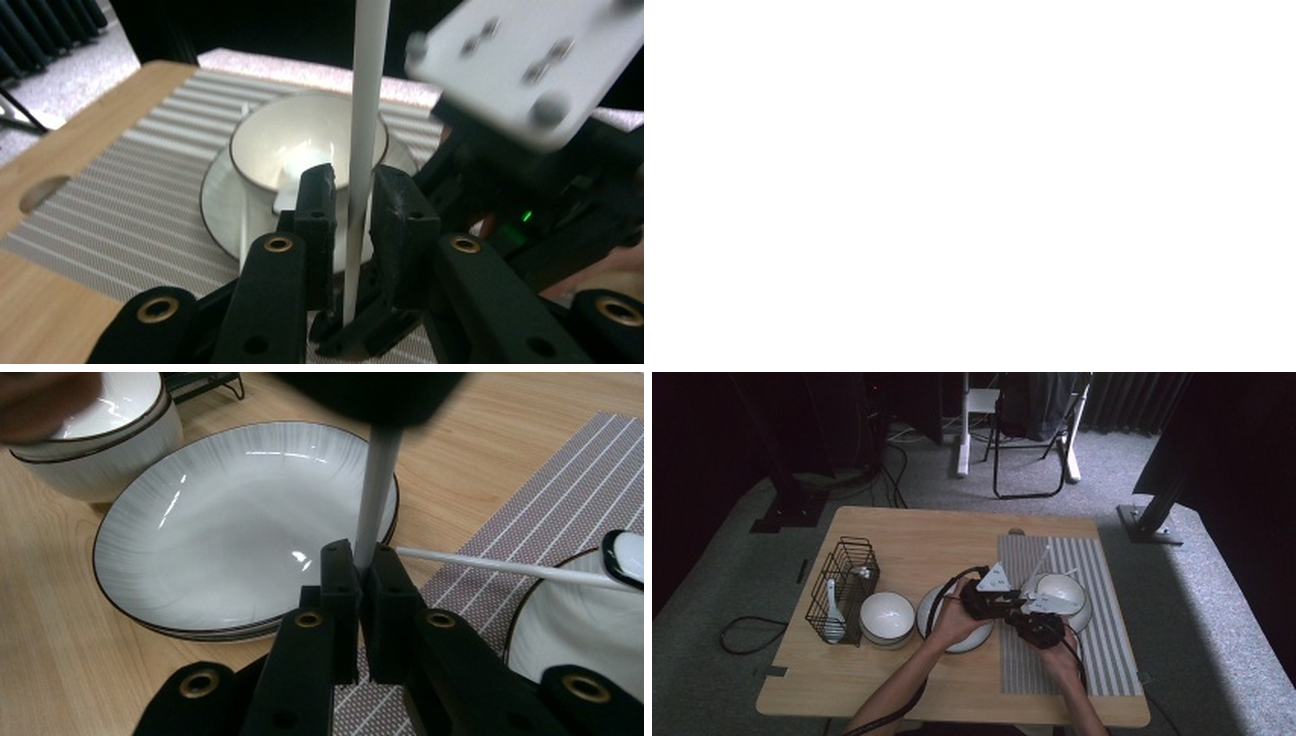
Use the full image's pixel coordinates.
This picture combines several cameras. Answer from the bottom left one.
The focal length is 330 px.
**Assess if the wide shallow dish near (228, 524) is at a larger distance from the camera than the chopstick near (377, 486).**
yes

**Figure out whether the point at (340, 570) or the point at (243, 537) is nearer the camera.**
point at (340, 570)

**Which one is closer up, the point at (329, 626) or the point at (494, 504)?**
point at (329, 626)

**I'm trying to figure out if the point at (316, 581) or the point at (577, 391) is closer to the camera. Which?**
point at (316, 581)

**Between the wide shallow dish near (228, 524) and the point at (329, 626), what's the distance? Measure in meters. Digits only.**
0.176

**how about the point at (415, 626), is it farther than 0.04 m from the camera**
yes

